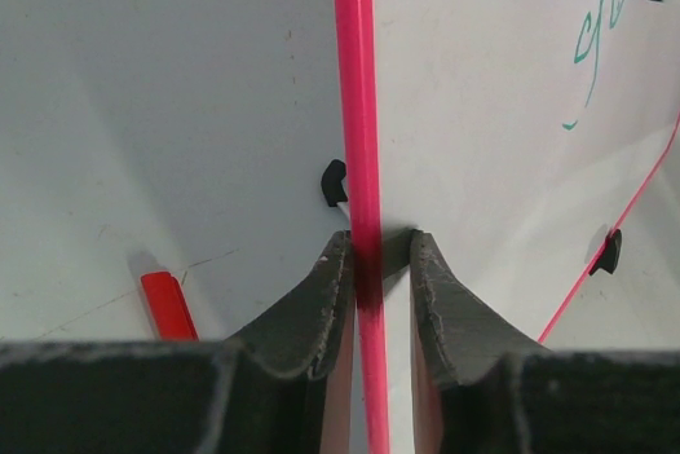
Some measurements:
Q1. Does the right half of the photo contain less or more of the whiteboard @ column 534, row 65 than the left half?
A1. More.

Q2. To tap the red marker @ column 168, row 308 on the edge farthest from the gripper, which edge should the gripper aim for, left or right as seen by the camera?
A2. Left.

